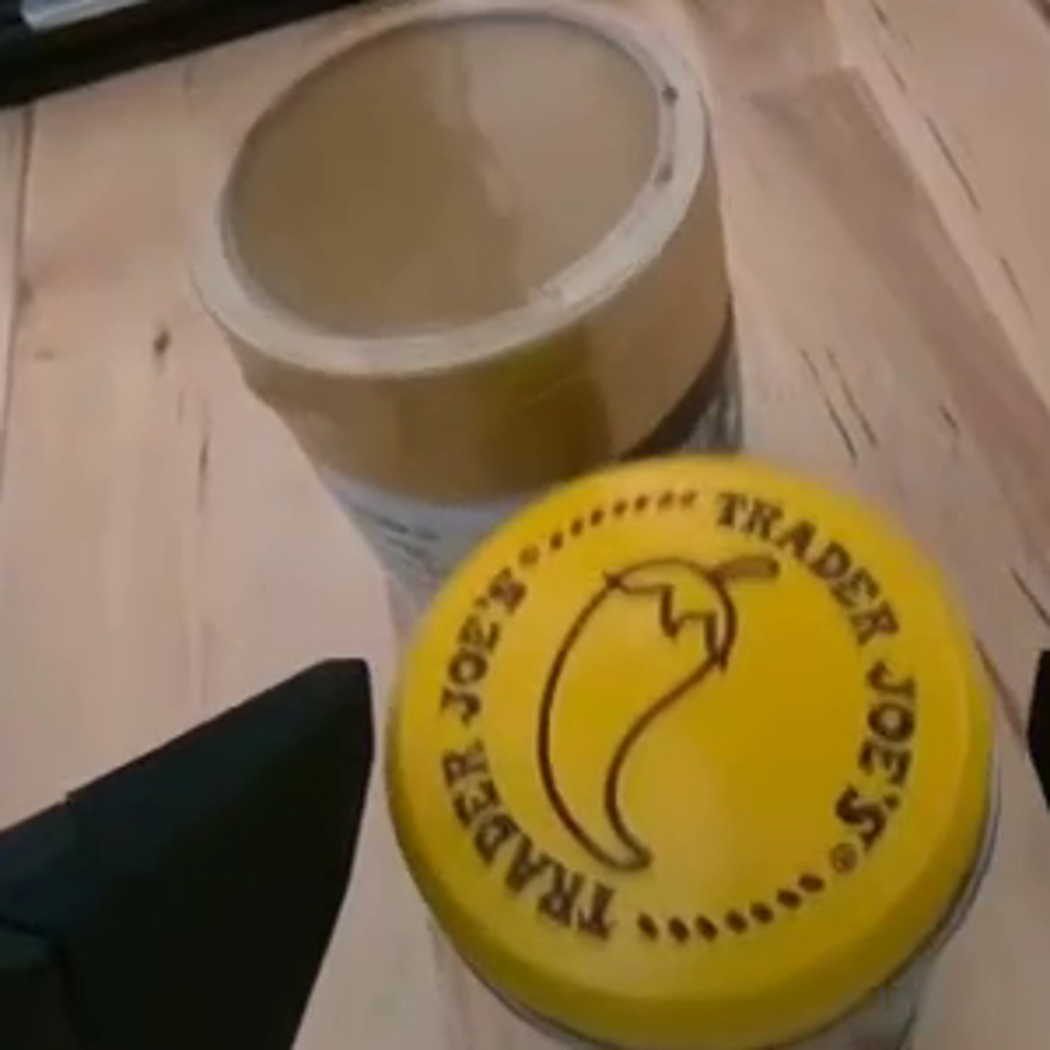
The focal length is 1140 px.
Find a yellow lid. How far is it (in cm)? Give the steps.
Position in the image: (694, 726)
Edge pixels: (390, 757), (988, 757)
Span in the image = 988 - 390 = 598 px
Actual span ≈ 4.6 cm
Distance from the camera = focal length * actual span / span in the image = 1140 * 4.6 / 598 = 8.8 cm
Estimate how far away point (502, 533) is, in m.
0.100
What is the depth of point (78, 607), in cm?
24.2
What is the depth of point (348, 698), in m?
0.094
